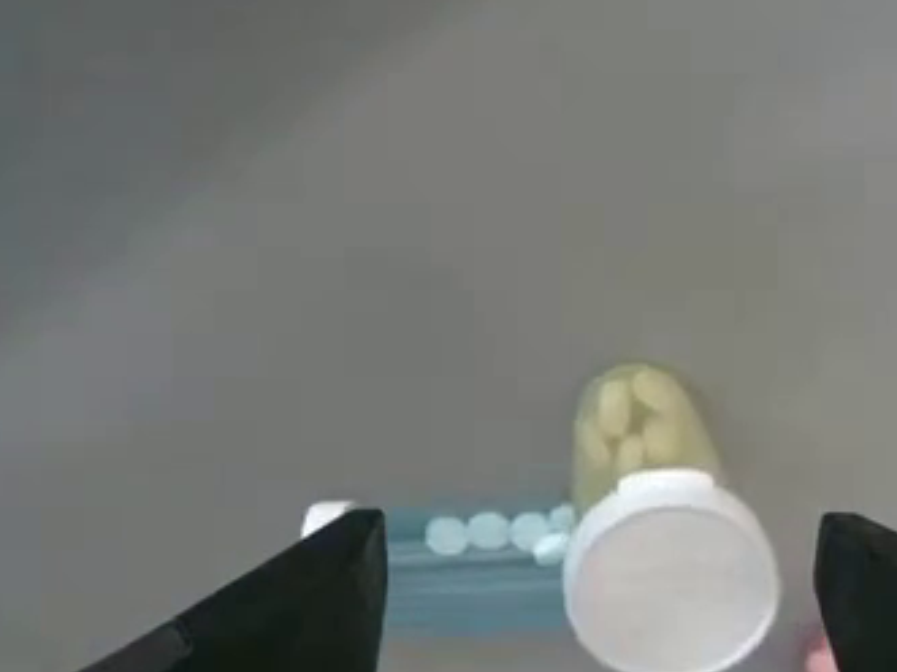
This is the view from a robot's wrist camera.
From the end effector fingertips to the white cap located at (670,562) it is 1.0 centimeters.
